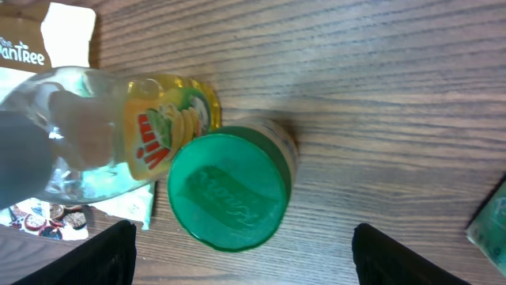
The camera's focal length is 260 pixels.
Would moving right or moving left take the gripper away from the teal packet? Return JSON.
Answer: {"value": "left"}
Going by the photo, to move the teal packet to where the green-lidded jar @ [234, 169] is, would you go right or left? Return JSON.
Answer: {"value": "left"}
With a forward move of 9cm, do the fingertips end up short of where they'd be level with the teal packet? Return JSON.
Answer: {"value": false}
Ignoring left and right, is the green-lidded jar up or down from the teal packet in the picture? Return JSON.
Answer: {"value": "up"}
